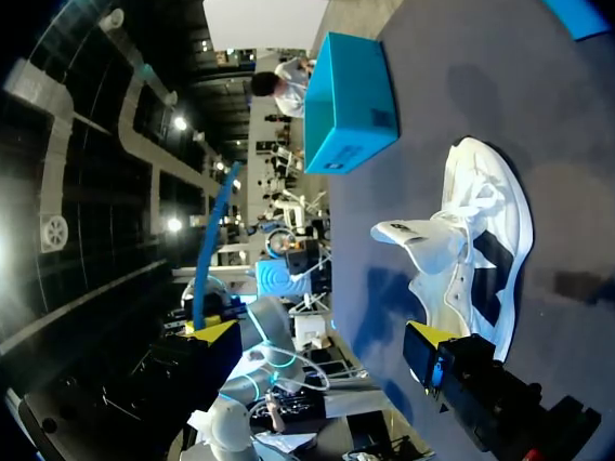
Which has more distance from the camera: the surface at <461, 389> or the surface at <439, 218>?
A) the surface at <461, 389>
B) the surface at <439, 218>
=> B
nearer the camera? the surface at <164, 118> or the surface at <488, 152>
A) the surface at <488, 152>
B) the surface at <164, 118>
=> A
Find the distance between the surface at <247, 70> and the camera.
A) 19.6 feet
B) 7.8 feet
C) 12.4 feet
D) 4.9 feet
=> A
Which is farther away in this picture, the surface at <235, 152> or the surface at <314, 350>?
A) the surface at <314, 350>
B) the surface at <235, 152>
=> B
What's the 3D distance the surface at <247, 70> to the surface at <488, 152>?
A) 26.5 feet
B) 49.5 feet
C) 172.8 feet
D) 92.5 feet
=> A
